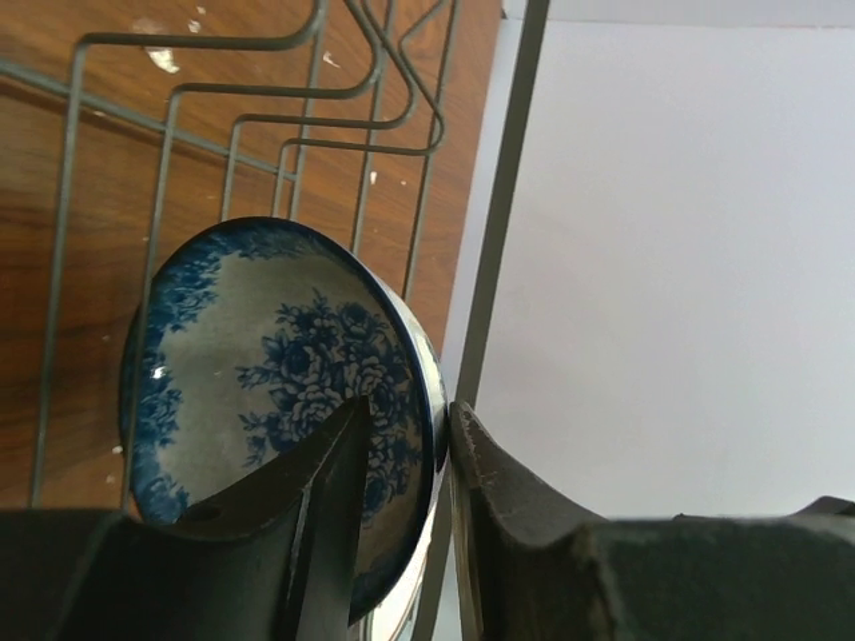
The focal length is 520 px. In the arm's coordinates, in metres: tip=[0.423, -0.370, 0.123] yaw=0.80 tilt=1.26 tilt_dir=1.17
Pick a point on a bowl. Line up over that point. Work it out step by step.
Bowl: at (271, 326)
Spot straight below the gripper: (387, 406)
Offset right in the picture ≈ 0.011 m, ignoring height (the point only appears left of the landing spot because of the viewpoint)
Offset up in the picture ≈ 0.013 m
Picture right, in the arm's axes = (cos(yaw), sin(yaw)) = (cos(0.80), sin(0.80)) = (0.697, 0.717)
Picture up, in the arm's axes = (-sin(yaw), cos(yaw)) = (-0.717, 0.697)
Move = offset right × picture right + offset up × picture up = 0.011 × (0.697, 0.717) + 0.013 × (-0.717, 0.697) = (-0.002, 0.017) m
New position = tip + move = (0.423, -0.370) + (-0.002, 0.017) = (0.421, -0.353) m
Distance to move = √((-0.002)² + 0.017²) = 0.017 m
Lined up to begin with (within 0.02 m)? 0.017 < 0.02, so yes
